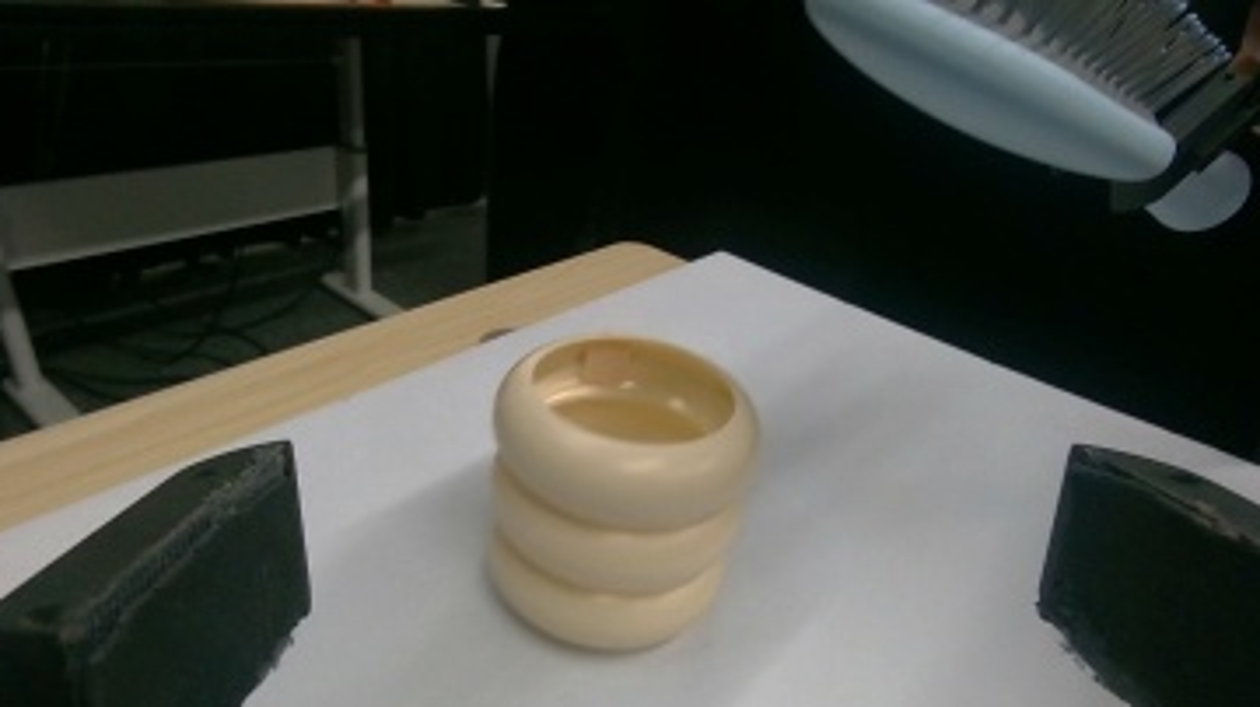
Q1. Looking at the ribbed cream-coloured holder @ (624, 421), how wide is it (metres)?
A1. 0.093

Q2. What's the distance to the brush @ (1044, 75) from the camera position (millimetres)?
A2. 164

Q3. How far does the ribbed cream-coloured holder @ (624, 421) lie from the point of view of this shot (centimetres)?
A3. 32.9

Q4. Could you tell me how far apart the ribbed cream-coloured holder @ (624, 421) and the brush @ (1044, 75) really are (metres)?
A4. 0.202

